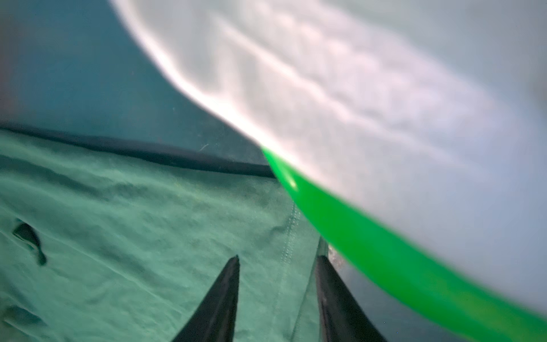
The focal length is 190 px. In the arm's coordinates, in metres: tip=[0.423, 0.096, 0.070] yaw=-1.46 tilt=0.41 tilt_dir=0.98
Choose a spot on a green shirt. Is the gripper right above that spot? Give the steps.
Green shirt: at (133, 221)
Going straight down, the gripper lands at: (294, 217)
Gap right in the picture ≈ -0.169 m
Gap up in the picture ≈ -0.029 m
Picture right, in the arm's axes = (cos(yaw), sin(yaw)) = (cos(-1.46), sin(-1.46)) = (0.111, -0.994)
Picture up, in the arm's axes = (-sin(yaw), cos(yaw)) = (0.994, 0.111)
Move = gap right * picture right + gap up * picture up = -0.169 * (0.111, -0.994) + (-0.029) * (0.994, 0.111) = (-0.048, 0.165) m
Target = tip + move = (0.423, 0.096) + (-0.048, 0.165) = (0.375, 0.261) m
Distance to move = sqrt((-0.048)^2 + 0.165^2) = 0.172 m
Lined up (within 0.02 m)? 0.172 >= 0.02, so no
